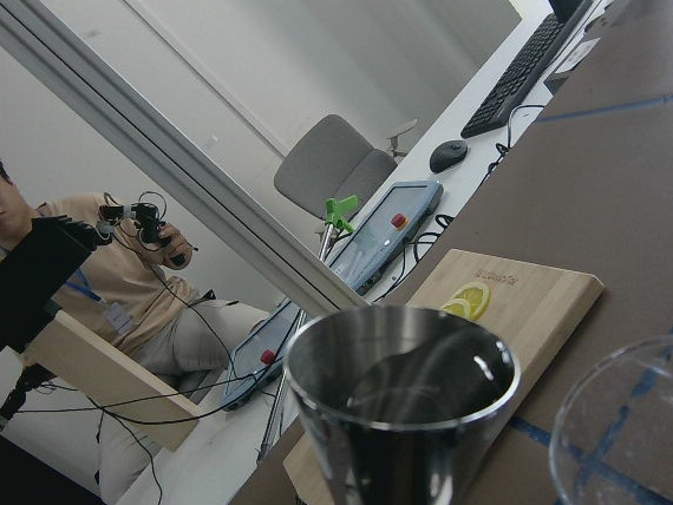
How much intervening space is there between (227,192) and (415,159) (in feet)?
2.87

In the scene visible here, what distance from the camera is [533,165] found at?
0.71 m

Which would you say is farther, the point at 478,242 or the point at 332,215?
the point at 332,215

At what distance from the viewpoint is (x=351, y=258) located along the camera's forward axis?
1203 mm

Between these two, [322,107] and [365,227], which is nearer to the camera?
[365,227]

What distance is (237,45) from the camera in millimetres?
2552

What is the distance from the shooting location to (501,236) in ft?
2.14

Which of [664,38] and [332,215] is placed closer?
[664,38]

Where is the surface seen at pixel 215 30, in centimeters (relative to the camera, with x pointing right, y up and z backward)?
(-55.3, 101.8, -251.0)

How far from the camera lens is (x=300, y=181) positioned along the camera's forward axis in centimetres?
222.6

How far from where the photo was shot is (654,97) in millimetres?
611

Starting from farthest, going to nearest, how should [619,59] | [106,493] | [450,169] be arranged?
1. [106,493]
2. [450,169]
3. [619,59]

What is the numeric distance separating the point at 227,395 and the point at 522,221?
2.567 feet

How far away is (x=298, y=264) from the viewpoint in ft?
2.23

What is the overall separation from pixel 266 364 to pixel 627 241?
784mm

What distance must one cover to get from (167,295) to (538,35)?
128.4 centimetres

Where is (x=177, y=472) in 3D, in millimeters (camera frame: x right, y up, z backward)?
(-338, -469, -1184)

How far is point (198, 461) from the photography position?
44.77 inches

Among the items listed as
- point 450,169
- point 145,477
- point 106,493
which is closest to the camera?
point 450,169

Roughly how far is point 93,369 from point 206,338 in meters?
0.38

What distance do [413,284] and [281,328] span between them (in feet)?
1.81

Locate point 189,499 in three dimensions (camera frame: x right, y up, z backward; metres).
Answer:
(-0.277, -0.468, -1.049)

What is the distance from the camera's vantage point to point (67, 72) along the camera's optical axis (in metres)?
0.58
